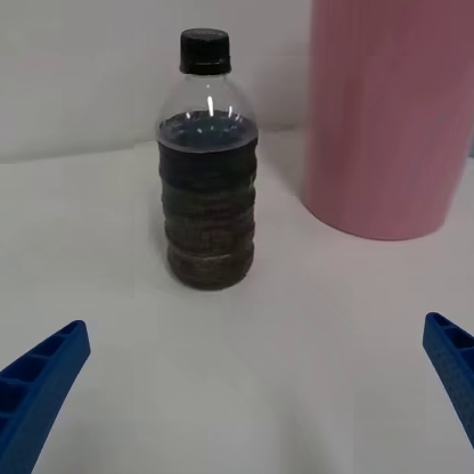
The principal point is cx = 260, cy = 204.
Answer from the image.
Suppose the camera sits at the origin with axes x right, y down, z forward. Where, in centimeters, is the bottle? (-3.3, -2.2, 28.5)
